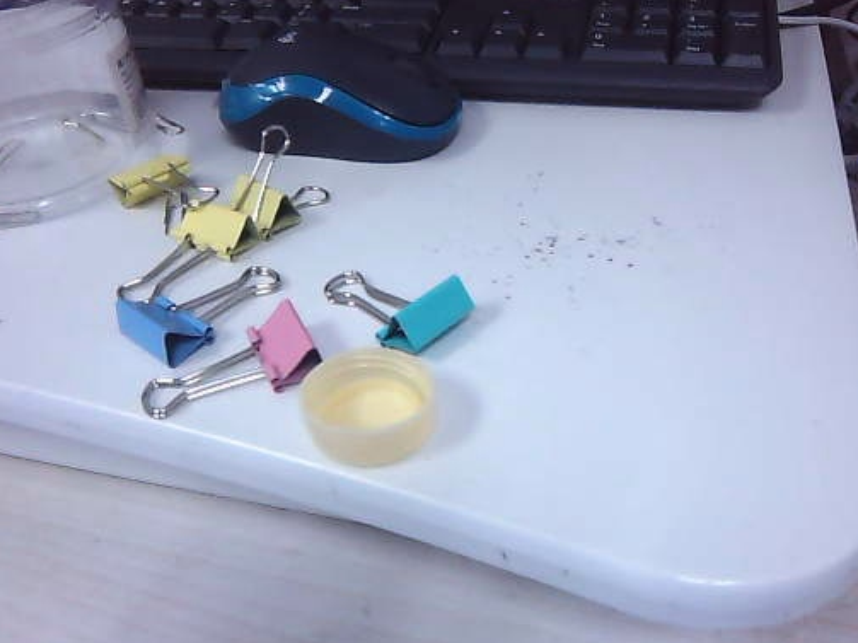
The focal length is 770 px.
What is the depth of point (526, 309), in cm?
23.4
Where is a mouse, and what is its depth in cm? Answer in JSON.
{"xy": [342, 111], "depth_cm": 29.3}
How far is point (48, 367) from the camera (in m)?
0.224
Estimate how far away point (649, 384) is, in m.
0.209
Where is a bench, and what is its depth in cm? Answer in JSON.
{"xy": [671, 355], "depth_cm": 21.7}
